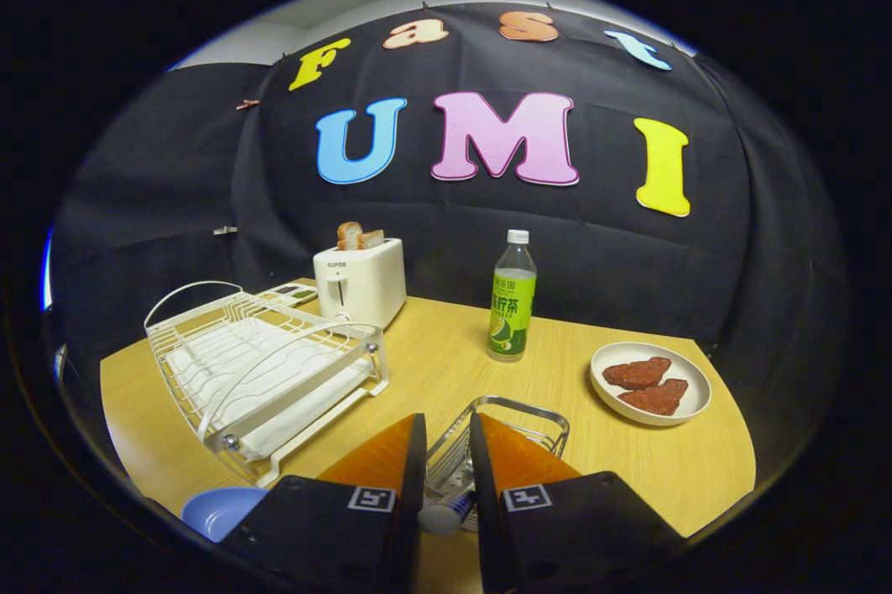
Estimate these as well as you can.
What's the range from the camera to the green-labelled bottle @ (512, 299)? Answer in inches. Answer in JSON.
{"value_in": 14}
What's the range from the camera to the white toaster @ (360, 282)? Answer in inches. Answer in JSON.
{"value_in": 16}
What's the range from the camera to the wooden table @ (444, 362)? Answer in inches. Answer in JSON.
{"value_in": 16}
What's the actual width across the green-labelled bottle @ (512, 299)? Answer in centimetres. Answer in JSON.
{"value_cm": 6}
